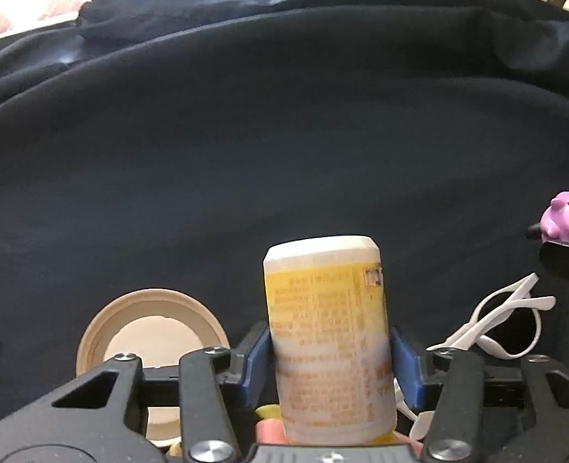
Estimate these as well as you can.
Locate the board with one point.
board not found

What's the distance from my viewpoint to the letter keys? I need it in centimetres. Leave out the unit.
can't see any letter keys

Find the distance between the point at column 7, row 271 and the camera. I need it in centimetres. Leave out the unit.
22.0

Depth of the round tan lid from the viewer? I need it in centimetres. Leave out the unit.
18.8

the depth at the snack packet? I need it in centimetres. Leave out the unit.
can't see any snack packet

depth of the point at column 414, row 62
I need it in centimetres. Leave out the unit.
31.7

